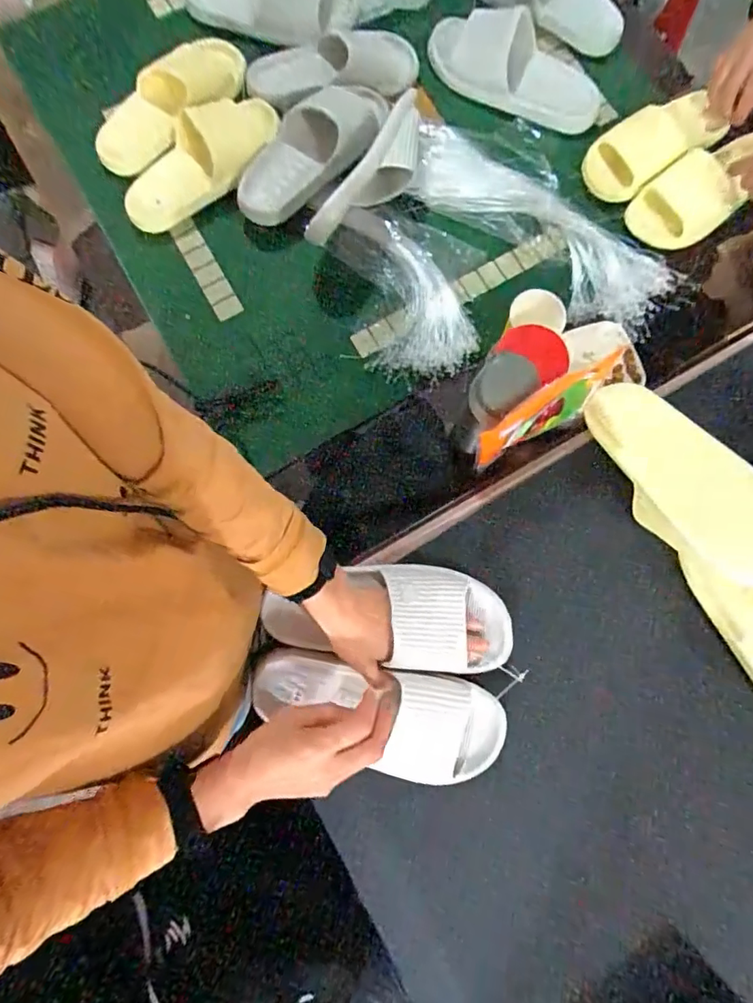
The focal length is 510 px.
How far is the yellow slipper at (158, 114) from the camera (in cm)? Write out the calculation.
Edges: (98, 158), (237, 48)
Physical size parallel to the image plane: about 26.2 cm
Size in pixels = sqrt((237 - 98)^2 + (158 - 48)^2) = 177 px
Distance = focal length * physical size / size in pixels = 510 * 26.2 / 177 = 75.5 cm
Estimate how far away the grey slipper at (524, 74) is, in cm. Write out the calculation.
Edges: (431, 31), (603, 98)
Physical size parallel to the image plane: about 28.9 cm
Size in pixels = sqrt((603 - 431)^2 + (98 - 31)^2) = 185 px
Distance = focal length * physical size / size in pixels = 510 * 28.9 / 185 = 79.7 cm
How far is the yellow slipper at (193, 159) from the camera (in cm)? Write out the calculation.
Edges: (251, 98), (146, 233)
Physical size parallel to the image plane: about 25.0 cm
Size in pixels = sqrt((251 - 146)^2 + (233 - 98)^2) = 171 px
Distance = focal length * physical size / size in pixels = 510 * 25.0 / 171 = 74.6 cm
